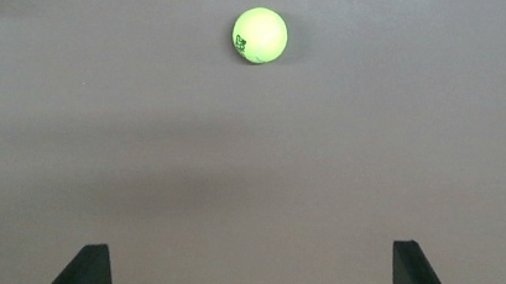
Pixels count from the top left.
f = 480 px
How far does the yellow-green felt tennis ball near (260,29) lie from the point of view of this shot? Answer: Measured from the camera, the yellow-green felt tennis ball near (260,29) is 56.8 centimeters away.
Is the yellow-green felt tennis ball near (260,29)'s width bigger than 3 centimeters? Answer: Yes.
